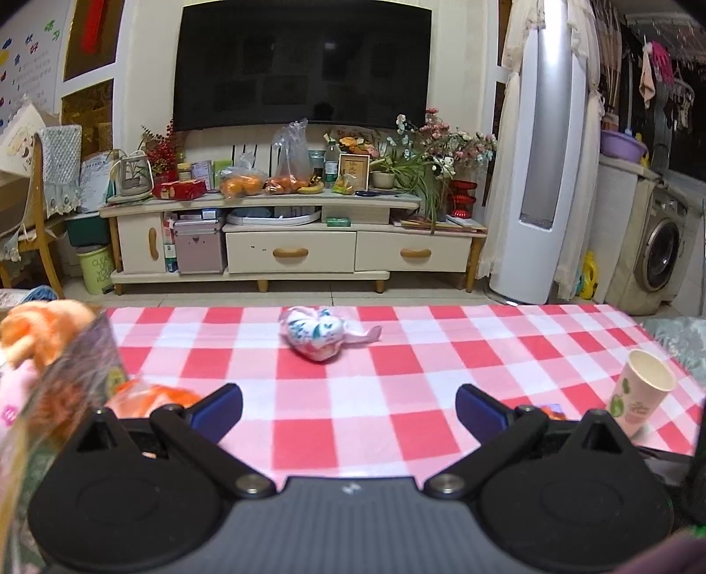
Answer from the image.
lens-to-point (477, 251) distance	140 centimetres
3D dist point (477, 251) to point (325, 285)	71 centimetres
straight-line distance point (223, 145) to point (306, 338)	135 centimetres
point (325, 285) or point (444, 334) farther away	point (325, 285)
point (306, 338) camera distance	34 centimetres
true distance point (512, 366) to point (438, 64)	153 centimetres
measured depth of point (512, 366)	36 centimetres
